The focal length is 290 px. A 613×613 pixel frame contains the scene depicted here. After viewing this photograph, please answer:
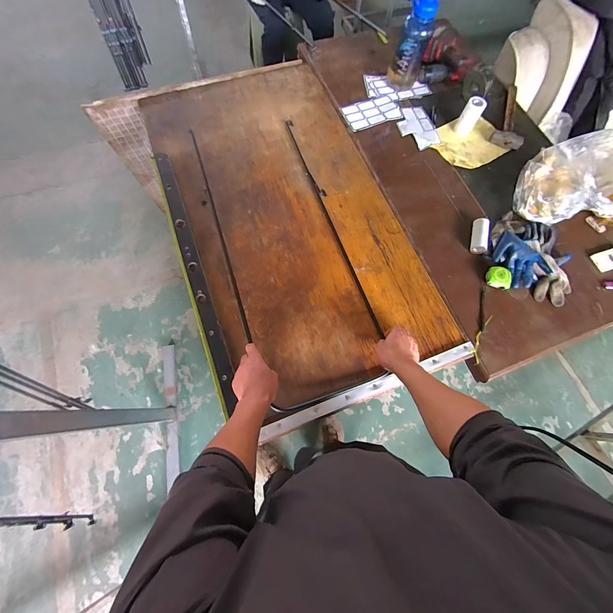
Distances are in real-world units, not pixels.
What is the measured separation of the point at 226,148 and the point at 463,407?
38.49 inches

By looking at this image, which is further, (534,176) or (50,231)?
(50,231)

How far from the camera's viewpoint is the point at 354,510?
11.18 inches

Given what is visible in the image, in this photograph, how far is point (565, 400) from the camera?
1458 mm

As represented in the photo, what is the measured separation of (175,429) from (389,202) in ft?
4.313

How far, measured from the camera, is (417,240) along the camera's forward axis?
855 mm

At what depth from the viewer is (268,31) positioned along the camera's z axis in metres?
1.589

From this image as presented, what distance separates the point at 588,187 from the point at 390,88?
716mm

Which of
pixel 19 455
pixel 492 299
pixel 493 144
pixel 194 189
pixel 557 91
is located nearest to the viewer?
pixel 492 299

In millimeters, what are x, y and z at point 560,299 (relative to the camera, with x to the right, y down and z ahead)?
(693, -20, 786)

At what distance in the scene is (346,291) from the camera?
791 millimetres

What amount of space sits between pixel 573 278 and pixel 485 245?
259 mm

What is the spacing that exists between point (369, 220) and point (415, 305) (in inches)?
11.52

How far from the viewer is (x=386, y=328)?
2.508ft

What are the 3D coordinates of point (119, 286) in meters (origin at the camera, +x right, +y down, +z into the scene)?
(-1.010, -0.109, 1.554)

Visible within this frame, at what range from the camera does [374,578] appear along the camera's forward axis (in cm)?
20.4

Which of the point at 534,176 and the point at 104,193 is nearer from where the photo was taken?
the point at 534,176

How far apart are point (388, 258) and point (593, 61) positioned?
1.121 metres

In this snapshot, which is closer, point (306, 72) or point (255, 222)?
point (255, 222)

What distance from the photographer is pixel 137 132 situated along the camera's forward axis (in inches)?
43.98

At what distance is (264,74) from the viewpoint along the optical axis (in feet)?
3.483

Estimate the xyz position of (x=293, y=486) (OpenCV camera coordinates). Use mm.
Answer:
(-18, 255, 408)

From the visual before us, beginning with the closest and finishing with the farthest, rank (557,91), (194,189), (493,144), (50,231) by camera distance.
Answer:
(194,189) < (493,144) < (557,91) < (50,231)
